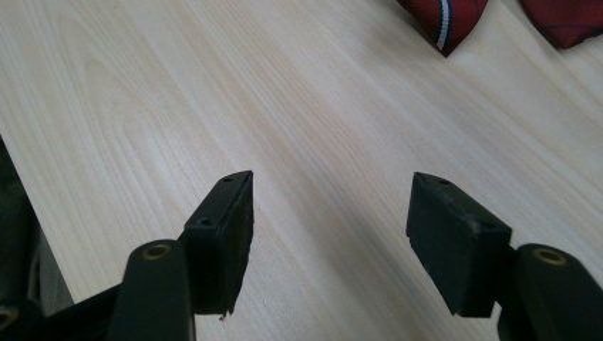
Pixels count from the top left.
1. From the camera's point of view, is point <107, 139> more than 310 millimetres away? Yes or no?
No.
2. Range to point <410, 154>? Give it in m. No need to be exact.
0.15 metres.
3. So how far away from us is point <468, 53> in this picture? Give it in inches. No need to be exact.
6 inches.
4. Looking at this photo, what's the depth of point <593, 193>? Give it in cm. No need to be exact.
13 centimetres.
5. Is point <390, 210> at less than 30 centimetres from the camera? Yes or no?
Yes.
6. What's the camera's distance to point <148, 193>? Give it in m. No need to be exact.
0.16 metres.
